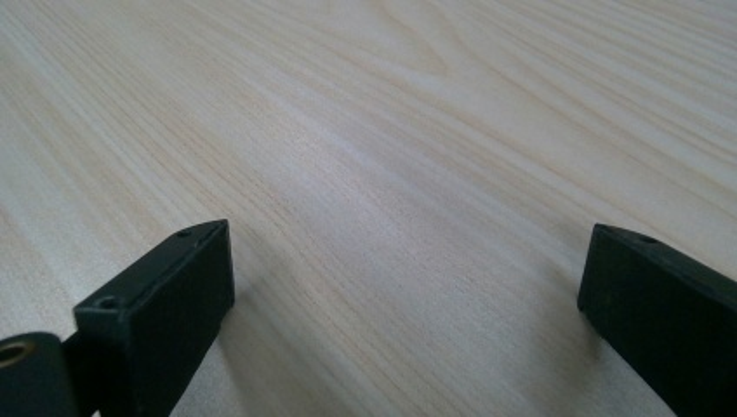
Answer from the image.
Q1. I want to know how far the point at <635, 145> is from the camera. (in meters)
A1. Close to 0.122 meters.

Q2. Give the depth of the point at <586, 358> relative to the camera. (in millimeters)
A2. Its depth is about 92 millimeters.

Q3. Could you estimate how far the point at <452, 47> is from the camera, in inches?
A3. The camera is 5.6 inches from the point at <452, 47>.

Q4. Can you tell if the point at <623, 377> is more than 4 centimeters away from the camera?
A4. Yes

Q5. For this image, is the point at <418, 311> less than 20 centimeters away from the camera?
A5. Yes

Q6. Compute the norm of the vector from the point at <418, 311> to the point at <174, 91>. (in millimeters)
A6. Roughly 111 millimeters in a straight line.

